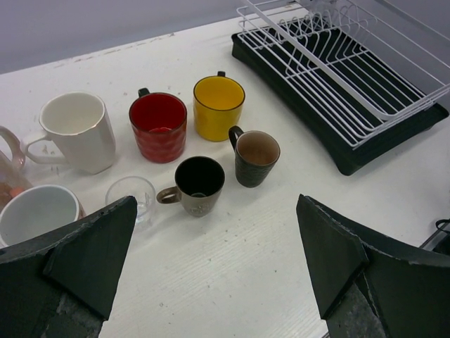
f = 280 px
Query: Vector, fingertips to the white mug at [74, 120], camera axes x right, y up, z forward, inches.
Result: (-8.7, 3.9, 9.9)
